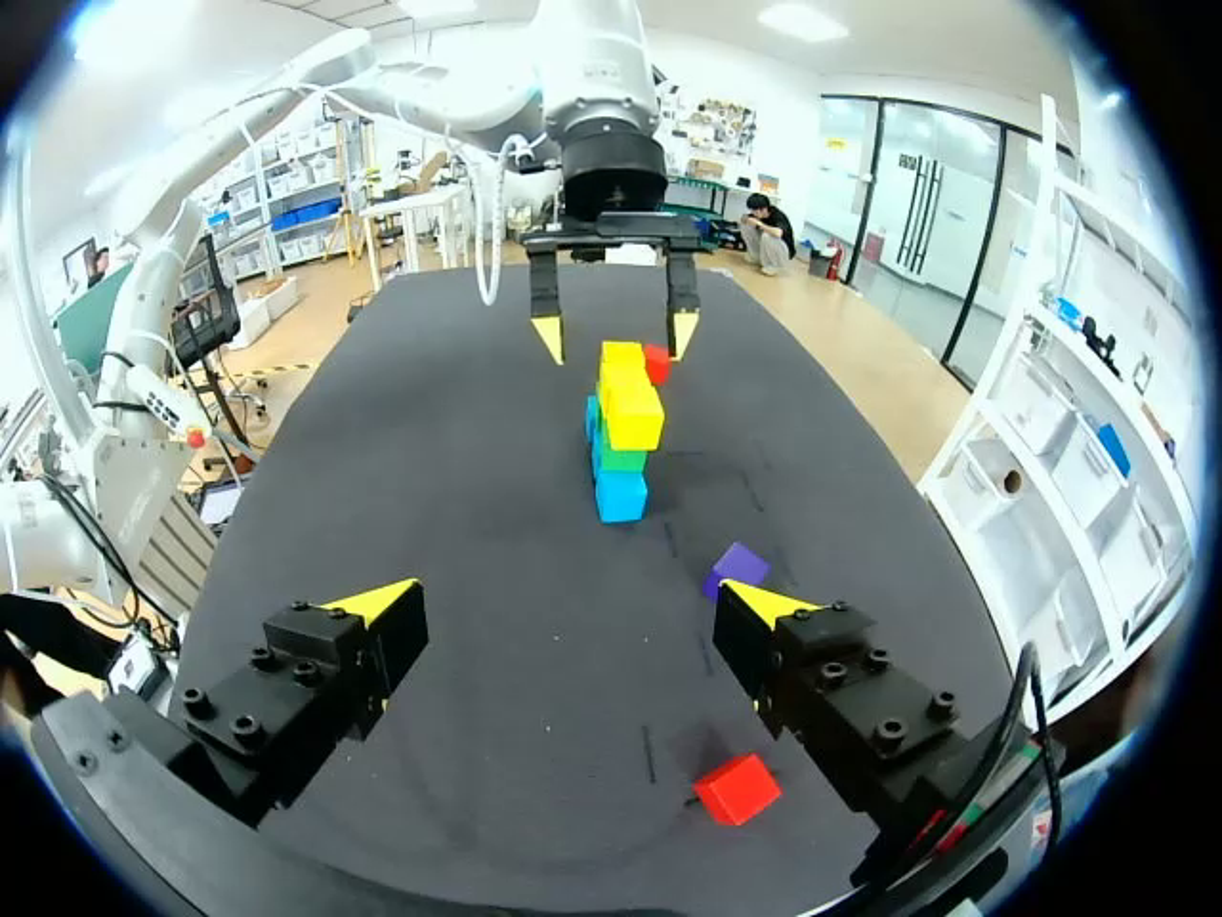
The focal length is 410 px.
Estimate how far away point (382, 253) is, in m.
3.29
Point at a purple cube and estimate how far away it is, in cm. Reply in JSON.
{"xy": [739, 564], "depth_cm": 23.2}
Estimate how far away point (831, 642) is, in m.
0.06
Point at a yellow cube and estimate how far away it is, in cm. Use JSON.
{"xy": [634, 405], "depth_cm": 24.8}
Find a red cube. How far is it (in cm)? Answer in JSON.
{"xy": [655, 354], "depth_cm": 41.9}
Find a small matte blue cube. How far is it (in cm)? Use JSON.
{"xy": [621, 491], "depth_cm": 27.6}
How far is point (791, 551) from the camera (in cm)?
27.4
